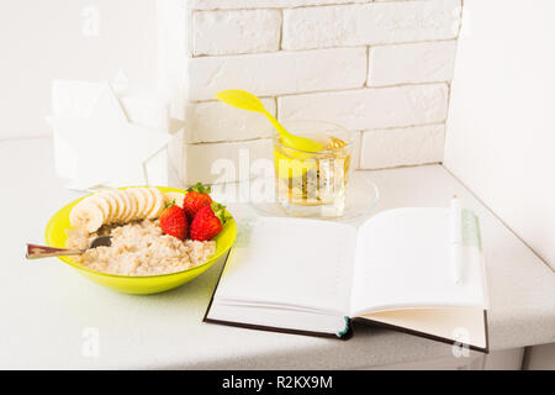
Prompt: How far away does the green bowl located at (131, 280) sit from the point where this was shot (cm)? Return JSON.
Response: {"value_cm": 88.6}

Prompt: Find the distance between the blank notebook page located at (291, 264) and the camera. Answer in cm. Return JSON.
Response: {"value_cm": 95.0}

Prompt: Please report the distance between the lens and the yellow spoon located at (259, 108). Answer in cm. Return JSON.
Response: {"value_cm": 106.8}

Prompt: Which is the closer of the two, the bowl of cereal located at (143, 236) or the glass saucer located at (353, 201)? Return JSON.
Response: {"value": "bowl of cereal"}

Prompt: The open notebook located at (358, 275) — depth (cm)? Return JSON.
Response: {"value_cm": 92.1}

